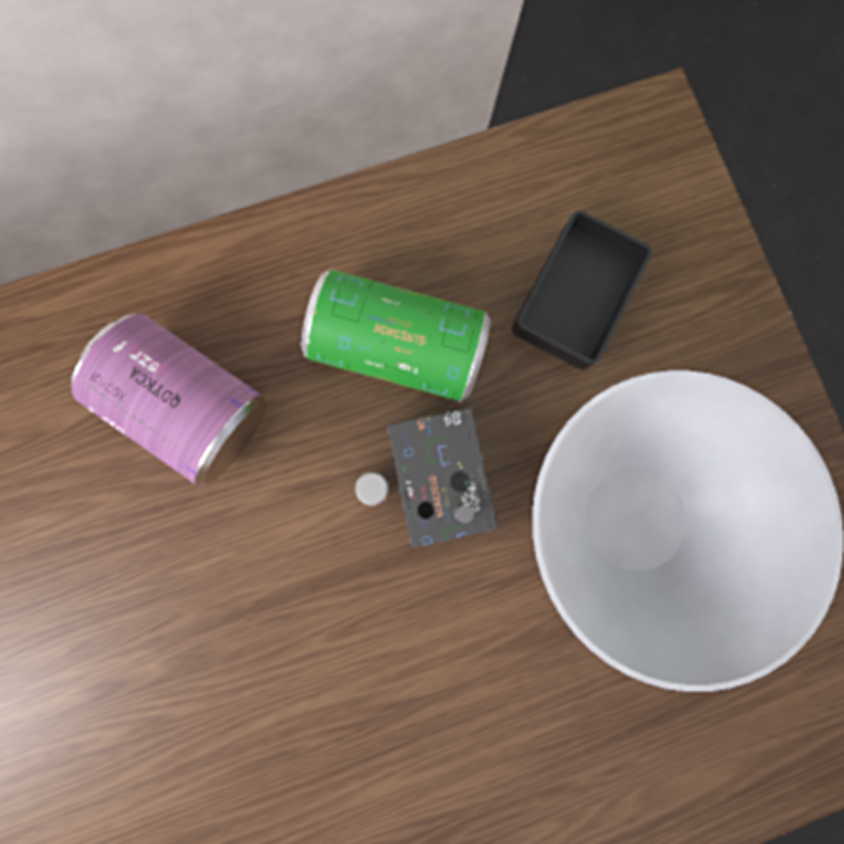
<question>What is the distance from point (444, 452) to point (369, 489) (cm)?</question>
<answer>6.0</answer>
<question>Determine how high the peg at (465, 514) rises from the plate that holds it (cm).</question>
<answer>1.9</answer>
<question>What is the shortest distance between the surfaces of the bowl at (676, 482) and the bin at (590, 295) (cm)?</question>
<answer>4.7</answer>
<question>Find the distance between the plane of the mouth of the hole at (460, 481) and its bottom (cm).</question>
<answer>0.9</answer>
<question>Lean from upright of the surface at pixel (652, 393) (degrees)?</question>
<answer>25</answer>
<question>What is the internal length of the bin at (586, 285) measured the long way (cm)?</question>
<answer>9.7</answer>
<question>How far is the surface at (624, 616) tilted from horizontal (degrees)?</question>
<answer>55</answer>
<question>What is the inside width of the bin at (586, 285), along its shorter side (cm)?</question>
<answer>6.1</answer>
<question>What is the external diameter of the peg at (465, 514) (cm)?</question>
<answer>1.1</answer>
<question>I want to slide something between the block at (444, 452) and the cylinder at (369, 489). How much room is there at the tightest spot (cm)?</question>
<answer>0.8</answer>
